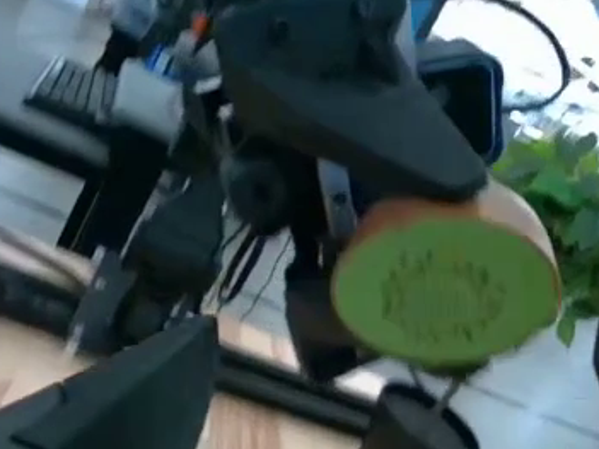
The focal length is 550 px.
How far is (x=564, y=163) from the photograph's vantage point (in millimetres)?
451

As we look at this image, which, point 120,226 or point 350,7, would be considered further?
point 120,226

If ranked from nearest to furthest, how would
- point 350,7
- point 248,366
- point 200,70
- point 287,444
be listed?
point 350,7, point 200,70, point 287,444, point 248,366

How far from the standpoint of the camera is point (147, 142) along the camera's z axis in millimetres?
948

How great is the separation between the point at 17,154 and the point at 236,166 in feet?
2.697

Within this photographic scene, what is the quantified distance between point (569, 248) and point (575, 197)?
4.2cm

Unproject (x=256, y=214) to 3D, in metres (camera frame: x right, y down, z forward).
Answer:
(-0.014, -0.003, 0.200)

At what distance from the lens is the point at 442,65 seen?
0.694 feet

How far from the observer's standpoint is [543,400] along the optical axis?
13.023 ft

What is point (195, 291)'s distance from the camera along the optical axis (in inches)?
22.65

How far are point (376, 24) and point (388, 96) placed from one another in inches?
1.27

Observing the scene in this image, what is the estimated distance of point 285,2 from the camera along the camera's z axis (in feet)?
0.493

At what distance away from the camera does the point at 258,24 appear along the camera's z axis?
0.150 m

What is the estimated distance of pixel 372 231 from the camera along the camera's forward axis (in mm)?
117

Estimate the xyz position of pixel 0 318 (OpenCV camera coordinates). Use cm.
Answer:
(-28.0, 8.9, 55.0)

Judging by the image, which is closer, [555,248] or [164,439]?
[164,439]

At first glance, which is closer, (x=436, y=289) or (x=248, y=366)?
(x=436, y=289)

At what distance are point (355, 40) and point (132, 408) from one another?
0.117m

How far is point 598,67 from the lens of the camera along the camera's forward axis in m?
3.653

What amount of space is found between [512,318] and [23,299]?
0.535 metres

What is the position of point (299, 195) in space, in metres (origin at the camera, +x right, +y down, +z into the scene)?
(0.001, -0.010, 0.196)

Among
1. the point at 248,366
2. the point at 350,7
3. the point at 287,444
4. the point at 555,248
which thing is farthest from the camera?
the point at 248,366

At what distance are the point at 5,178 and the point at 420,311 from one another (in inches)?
128.61
